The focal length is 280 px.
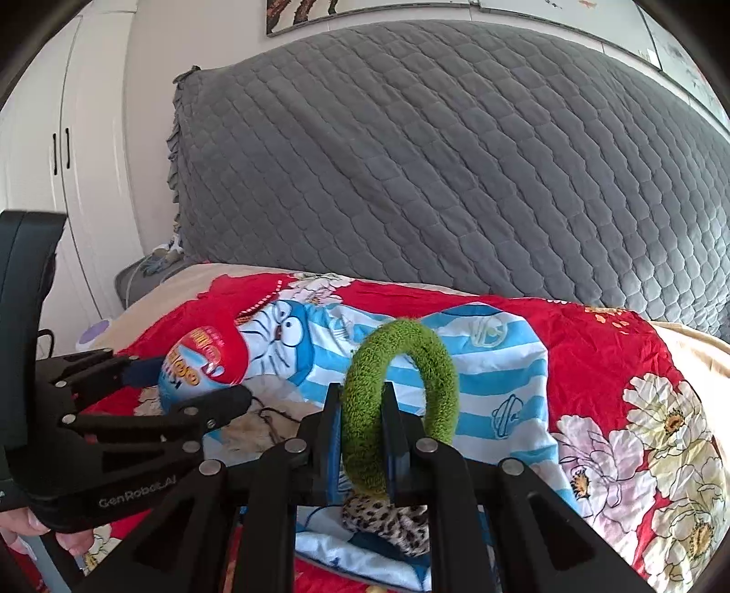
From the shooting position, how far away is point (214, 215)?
1.921ft

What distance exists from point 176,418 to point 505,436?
0.224 metres

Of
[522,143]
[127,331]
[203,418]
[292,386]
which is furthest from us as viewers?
[127,331]

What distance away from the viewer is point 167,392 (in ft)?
0.424

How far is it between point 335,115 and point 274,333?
16.38 inches

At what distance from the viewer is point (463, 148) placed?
38.4 cm

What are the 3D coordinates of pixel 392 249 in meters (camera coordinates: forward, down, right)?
(0.496, -0.126, 0.053)

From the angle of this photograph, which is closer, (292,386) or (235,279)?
(292,386)

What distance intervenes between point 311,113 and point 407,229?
30.2 centimetres

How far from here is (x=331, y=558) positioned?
0.371 ft

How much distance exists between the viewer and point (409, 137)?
40.4 centimetres

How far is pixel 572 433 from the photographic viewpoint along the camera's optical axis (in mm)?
183

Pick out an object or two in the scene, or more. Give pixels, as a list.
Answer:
- bed (616,347)
- green hair tie (402,402)

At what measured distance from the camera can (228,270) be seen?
22.47 inches

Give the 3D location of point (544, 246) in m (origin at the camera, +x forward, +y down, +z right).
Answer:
(0.399, -0.125, 0.313)

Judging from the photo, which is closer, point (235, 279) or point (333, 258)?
point (235, 279)

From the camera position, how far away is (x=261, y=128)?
46.8 cm

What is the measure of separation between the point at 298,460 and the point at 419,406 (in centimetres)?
19.0
